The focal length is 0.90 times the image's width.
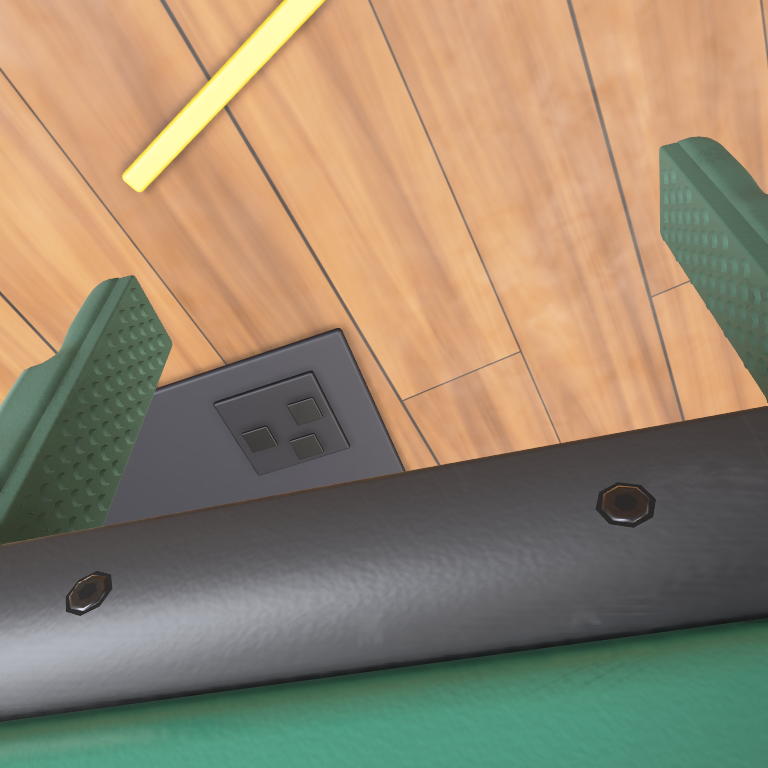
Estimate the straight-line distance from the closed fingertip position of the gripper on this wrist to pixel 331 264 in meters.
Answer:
0.43

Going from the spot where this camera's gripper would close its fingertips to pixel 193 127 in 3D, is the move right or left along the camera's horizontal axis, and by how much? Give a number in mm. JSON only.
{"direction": "left", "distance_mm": 135}

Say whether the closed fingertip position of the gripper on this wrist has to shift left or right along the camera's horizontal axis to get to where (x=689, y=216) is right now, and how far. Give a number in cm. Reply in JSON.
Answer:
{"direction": "right", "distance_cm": 5.3}

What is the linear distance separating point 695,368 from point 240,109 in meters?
0.47

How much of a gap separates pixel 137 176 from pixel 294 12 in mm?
161

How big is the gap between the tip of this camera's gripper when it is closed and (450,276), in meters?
0.44

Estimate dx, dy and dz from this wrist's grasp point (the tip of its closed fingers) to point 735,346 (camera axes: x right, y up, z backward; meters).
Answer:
(0.056, -0.022, 0.035)

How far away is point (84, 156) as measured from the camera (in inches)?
19.85

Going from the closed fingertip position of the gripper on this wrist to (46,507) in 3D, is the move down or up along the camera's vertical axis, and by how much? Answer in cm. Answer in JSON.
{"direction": "down", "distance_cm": 4.7}

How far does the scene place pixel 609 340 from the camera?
63.5 centimetres

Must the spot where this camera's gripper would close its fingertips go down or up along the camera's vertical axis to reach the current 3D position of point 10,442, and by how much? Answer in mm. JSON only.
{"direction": "down", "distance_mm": 37}

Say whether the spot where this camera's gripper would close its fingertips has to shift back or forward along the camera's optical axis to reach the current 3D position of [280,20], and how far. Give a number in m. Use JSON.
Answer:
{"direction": "forward", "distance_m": 0.304}

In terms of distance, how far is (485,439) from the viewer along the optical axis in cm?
69.6

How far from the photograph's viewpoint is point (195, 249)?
0.55 metres

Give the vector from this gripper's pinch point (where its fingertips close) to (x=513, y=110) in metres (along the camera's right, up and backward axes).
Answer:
(0.092, 0.171, -0.357)

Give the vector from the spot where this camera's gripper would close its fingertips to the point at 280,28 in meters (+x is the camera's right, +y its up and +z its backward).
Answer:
(-0.069, 0.205, -0.307)

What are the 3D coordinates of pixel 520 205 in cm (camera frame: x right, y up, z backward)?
(10.8, 14.1, -55.1)

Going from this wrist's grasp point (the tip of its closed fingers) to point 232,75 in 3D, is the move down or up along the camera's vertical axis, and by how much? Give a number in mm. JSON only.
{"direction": "up", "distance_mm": 181}

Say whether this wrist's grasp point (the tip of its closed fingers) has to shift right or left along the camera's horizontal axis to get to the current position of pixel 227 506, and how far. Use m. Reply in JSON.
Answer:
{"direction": "left", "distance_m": 0.018}
